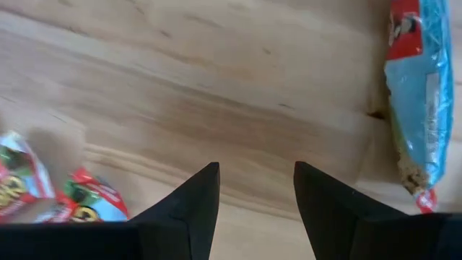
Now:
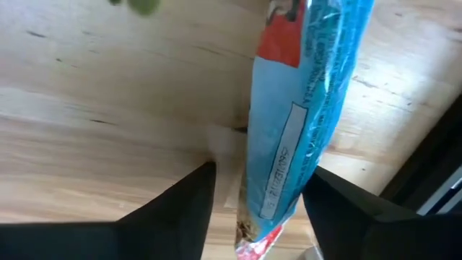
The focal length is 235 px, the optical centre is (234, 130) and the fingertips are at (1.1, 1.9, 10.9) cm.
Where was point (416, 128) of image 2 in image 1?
out of view
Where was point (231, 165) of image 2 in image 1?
[363, 143]
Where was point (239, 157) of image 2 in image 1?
[369, 137]
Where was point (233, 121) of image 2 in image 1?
[366, 107]
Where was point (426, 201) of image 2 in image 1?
out of view
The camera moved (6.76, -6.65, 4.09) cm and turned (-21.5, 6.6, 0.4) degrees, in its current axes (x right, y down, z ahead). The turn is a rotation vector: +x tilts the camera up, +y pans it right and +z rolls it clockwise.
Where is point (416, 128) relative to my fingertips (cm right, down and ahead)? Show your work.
Same point in image 1: out of view, so can't triangulate
Depth: about 10.8 cm
Right of the camera = (x - centre x) * depth / focal length = (416 - 234) * 10.8 / 235 = 8.4 cm
Down from the camera = (y - centre y) * depth / focal length = (128 - 130) * 10.8 / 235 = -0.1 cm
Offset = (right, down, depth) - fingertips = (8.4, -0.1, 10.8) - (1.1, 1.9, 10.9) = (7.3, -2.0, -0.1) cm
Between the fingers? no
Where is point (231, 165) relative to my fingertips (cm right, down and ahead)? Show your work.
Same point in image 1: (363, 143)
Lens distortion: small
With the camera's turn undone = (363, 143) rotated by (21.5, -6.6, -0.4) degrees = (335, 53)
Shift in y = 53 - 165 = -112 px
Pixels from centre = 53 - 130 = -77 px
Depth = (focal length * move down - pixels from centre * move ahead) / shift = (235 * (-6.65) - (-77) * 4.09) / (-112) = (-1562.75 - (-314.93)) / (-112) = -1247.82 / (-112) = 11.1 cm
Right of the camera = (x - centre x) * depth / focal length = (231 - 234) * 11.1 / 235 = -0.1 cm
Down from the camera = (y - centre y) * depth / focal length = (165 - 130) * 11.1 / 235 = 1.7 cm
Offset = (right, down, depth) - fingertips = (-0.1, 1.7, 11.1) - (1.1, 1.9, 10.9) = (-1.2, -0.2, 0.2) cm
Between the fingers? yes
